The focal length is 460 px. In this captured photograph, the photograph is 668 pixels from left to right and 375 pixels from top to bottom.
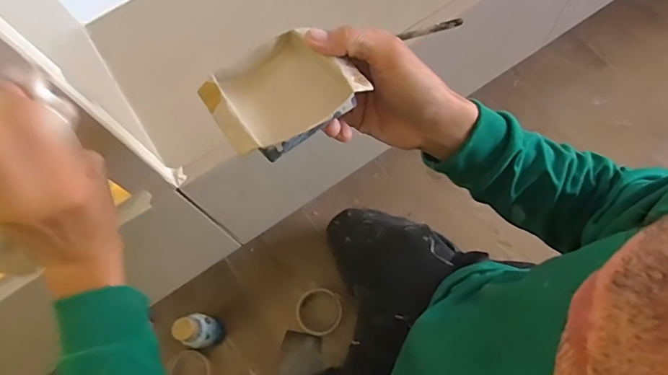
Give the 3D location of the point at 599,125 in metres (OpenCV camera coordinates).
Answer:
(0.634, -0.149, 1.108)

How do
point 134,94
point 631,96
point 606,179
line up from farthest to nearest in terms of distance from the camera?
point 631,96 → point 134,94 → point 606,179

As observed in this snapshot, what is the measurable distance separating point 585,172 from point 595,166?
17mm

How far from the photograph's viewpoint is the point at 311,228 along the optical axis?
1.028 metres

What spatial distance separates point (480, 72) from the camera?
2.709 ft

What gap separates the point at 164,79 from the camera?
604 mm

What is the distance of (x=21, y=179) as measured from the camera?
0.292 m

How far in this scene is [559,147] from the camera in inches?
16.44

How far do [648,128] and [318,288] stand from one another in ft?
2.792

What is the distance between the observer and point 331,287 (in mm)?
969

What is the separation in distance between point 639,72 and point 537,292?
1.076m

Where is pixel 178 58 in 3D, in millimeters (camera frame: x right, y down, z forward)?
(-206, -171, 613)

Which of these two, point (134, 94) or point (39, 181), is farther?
point (134, 94)

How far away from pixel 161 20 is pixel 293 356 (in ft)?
2.201

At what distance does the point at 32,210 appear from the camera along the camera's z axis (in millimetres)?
302

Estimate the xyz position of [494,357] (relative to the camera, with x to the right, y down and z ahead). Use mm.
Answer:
(111, 118, 320)

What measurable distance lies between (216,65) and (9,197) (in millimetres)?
371

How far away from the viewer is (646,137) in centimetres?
108.6

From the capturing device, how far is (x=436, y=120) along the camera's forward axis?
355 mm

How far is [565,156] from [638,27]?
1.008 metres

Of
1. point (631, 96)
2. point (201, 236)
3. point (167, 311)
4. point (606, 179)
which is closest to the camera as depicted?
point (606, 179)

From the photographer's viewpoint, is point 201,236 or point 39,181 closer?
point 39,181

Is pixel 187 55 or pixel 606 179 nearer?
pixel 606 179
